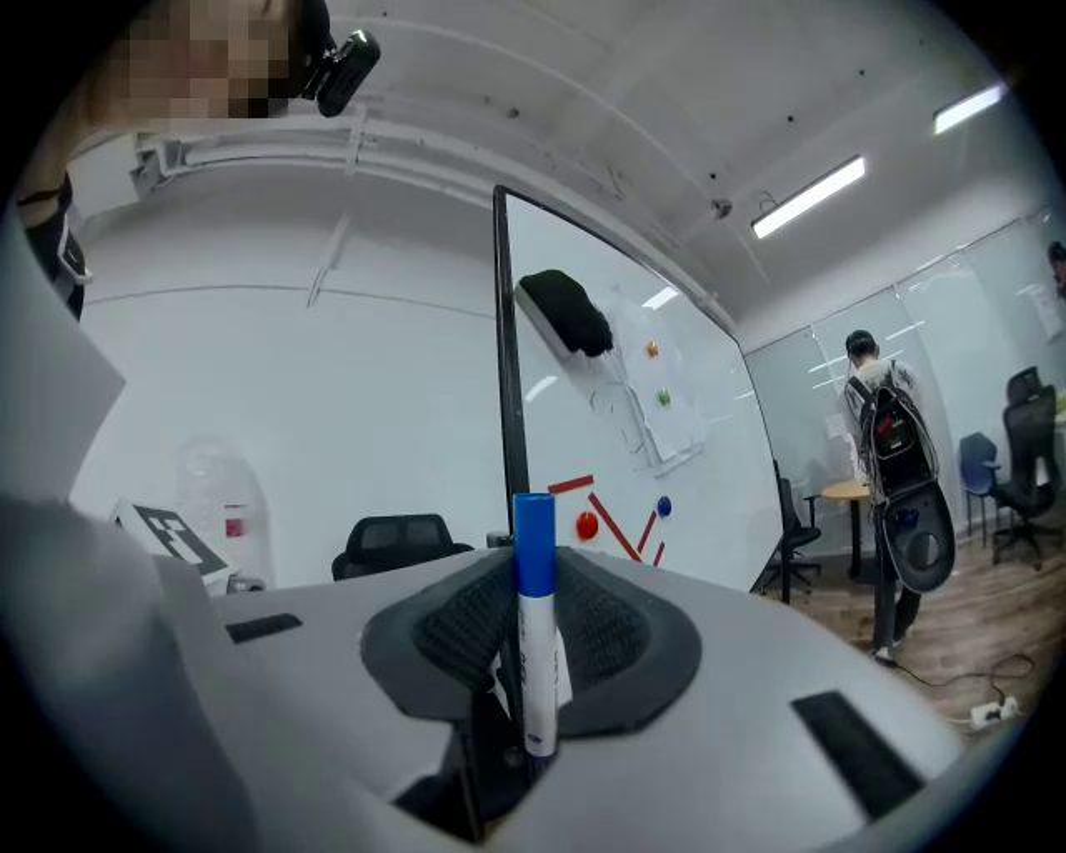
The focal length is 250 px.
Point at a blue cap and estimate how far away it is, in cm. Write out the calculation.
Pixel: (535, 510)
Edges: (514, 546), (554, 544)
Apparent span = √((554 - 514)² + (546 - 544)²) = 40 px
Actual span ≈ 1.7 cm
Depth = focal length × actual span / apparent span = 250 × 1.7 / 40 = 10.6 cm
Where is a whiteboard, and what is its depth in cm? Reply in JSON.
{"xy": [587, 410], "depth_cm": 31.3}
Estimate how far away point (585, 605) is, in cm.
7.8
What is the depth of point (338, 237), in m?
1.033
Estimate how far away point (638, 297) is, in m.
0.498
